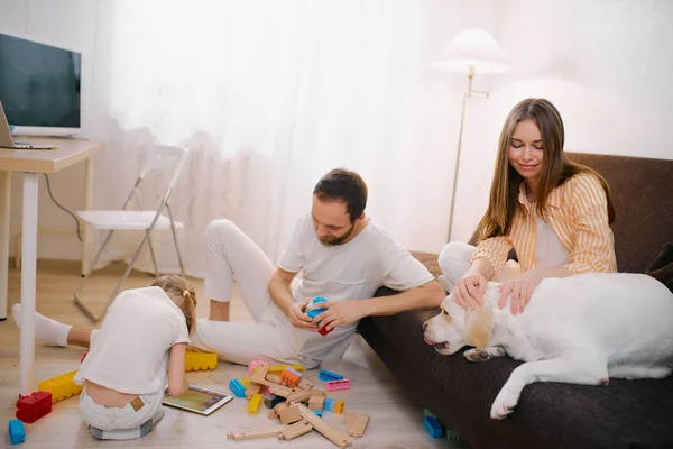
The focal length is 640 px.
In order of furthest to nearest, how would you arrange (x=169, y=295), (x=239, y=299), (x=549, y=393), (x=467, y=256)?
1. (x=239, y=299)
2. (x=467, y=256)
3. (x=169, y=295)
4. (x=549, y=393)

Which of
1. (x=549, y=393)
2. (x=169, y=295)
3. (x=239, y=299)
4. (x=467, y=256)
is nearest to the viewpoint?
(x=549, y=393)

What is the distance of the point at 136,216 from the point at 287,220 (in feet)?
3.08

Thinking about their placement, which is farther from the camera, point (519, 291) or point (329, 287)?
point (329, 287)

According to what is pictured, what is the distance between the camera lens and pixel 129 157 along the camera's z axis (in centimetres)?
359

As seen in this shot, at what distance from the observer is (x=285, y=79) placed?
365cm

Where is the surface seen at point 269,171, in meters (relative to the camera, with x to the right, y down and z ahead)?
(-0.39, -0.31, 3.74)

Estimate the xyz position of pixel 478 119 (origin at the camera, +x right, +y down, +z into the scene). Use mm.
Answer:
(876, -647, 3934)

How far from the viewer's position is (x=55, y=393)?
6.56 feet

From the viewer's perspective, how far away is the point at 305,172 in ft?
12.3

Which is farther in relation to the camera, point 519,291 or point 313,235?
point 313,235

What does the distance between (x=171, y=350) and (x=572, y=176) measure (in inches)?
51.6

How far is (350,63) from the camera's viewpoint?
3.73 meters

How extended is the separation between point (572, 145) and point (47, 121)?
260 centimetres

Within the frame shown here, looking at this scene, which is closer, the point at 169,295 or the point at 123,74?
the point at 169,295

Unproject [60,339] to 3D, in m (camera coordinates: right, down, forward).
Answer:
(-1.05, 0.44, 2.41)

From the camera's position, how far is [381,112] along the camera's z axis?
149 inches

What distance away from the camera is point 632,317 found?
5.07 feet

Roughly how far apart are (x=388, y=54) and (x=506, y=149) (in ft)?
6.49

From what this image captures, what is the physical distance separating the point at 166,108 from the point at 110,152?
1.33ft

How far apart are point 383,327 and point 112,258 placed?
1998mm

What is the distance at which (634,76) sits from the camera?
263cm

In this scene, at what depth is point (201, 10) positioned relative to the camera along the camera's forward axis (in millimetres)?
3527
